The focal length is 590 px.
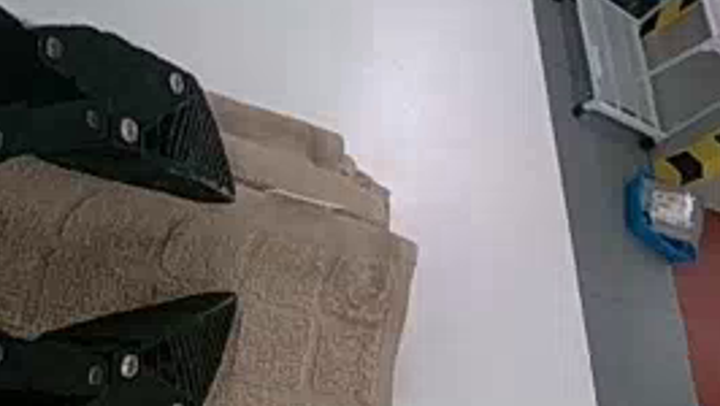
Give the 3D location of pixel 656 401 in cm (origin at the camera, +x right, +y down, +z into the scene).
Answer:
(87.7, 58.8, 160.7)

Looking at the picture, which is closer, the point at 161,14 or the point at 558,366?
the point at 161,14

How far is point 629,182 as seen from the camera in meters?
1.953

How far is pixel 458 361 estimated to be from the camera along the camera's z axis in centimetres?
29.6

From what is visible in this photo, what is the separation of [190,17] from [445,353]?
0.202 meters

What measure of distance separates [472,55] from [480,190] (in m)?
0.103

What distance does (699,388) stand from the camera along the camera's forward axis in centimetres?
174.6

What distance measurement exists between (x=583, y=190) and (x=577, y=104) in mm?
332

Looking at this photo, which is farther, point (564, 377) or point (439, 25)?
point (439, 25)

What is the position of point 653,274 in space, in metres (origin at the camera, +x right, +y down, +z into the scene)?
(0.980, 0.237, 1.842)

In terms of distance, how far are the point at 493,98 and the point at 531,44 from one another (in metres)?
0.079

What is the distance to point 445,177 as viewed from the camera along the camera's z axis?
340 millimetres

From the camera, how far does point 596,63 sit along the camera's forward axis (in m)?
1.981

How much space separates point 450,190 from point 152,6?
0.174m

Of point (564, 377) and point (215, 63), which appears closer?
point (215, 63)

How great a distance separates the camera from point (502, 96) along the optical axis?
0.397 m

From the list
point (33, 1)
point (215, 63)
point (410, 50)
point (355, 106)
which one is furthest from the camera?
point (410, 50)

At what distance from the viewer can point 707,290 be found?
1.993 metres

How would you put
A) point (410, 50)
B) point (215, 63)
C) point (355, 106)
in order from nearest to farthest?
point (215, 63) → point (355, 106) → point (410, 50)

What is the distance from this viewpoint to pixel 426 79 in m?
0.363

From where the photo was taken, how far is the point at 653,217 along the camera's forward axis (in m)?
1.830

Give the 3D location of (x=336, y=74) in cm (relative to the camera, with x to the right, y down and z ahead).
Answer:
(-1.1, -6.9, 32.7)

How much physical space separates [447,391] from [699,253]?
7.090 feet
